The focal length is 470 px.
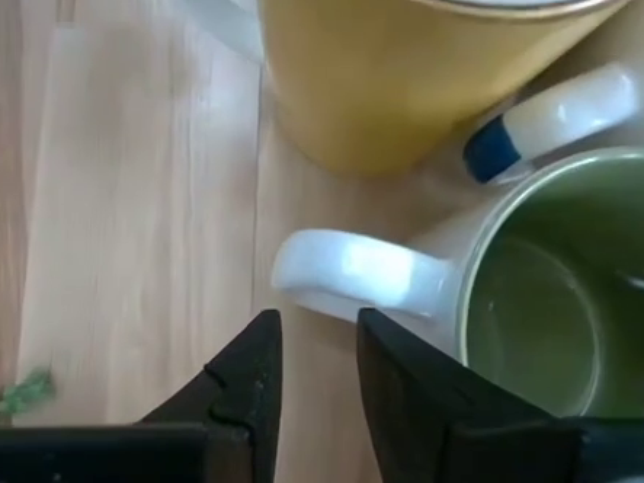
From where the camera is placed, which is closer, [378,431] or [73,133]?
[378,431]

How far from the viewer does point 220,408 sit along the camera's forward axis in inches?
2.37

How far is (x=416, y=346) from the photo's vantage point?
0.085 meters

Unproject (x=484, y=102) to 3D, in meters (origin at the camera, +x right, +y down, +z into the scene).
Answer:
(0.044, -0.038, 0.132)

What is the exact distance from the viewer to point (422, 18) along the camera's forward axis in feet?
0.297

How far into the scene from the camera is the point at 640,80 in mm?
129

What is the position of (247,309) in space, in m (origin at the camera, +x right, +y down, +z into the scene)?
(-0.037, 0.033, 0.230)

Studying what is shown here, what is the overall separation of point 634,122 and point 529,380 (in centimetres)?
10.5

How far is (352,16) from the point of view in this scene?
0.098 m

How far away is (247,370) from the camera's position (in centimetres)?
7.2

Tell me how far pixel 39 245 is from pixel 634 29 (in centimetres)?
24.5

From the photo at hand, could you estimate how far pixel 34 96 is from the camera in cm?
23.5

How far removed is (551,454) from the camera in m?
0.044

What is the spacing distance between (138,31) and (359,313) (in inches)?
8.71

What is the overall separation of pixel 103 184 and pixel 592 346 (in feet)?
0.750

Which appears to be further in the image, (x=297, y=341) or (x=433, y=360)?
(x=297, y=341)

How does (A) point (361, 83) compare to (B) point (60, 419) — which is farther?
(B) point (60, 419)

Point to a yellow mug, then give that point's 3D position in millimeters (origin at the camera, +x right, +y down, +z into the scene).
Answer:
[431,73], at (25, -38, 111)
